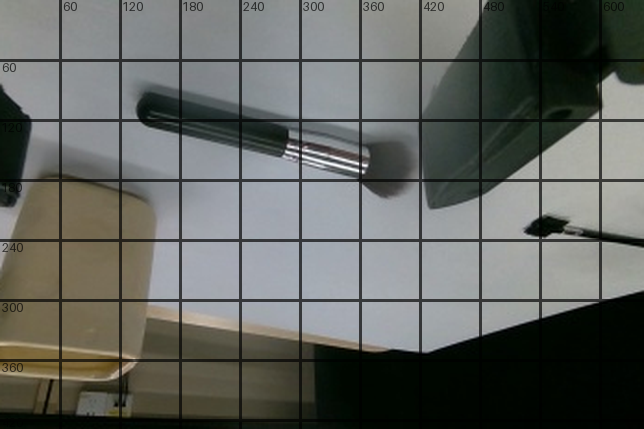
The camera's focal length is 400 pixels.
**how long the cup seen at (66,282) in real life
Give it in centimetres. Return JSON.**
{"answer_cm": 13.1}

